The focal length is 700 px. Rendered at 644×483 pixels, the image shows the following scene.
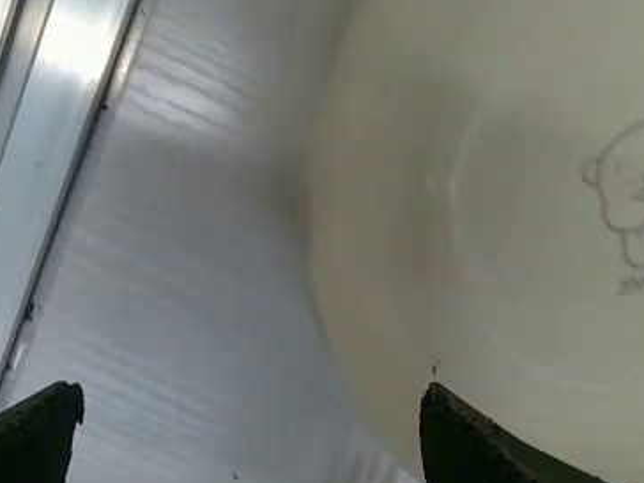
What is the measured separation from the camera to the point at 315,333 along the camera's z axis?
20.0 centimetres

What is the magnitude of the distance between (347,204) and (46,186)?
0.269 feet

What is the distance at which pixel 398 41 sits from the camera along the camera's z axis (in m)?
0.174

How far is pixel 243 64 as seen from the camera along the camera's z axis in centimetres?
18.1

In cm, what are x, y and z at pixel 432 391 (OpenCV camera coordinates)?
(2.2, 3.1, 14.1)

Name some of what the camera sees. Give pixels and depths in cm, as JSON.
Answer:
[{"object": "plate", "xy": [590, 184], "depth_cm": 19.1}]

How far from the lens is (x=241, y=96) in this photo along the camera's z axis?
183mm

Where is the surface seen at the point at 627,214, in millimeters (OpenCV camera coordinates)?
(82, -7, 194)

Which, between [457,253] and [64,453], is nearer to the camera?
[64,453]

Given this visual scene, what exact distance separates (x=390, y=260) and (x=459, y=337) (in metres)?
0.031

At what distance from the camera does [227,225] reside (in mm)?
190

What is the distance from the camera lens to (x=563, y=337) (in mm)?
200

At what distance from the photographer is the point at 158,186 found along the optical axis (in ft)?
0.612

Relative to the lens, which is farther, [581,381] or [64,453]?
[581,381]

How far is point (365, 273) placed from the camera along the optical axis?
0.612 ft

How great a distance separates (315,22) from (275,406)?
4.21 inches

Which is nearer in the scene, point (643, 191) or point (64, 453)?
point (64, 453)

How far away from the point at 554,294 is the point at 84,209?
132 mm
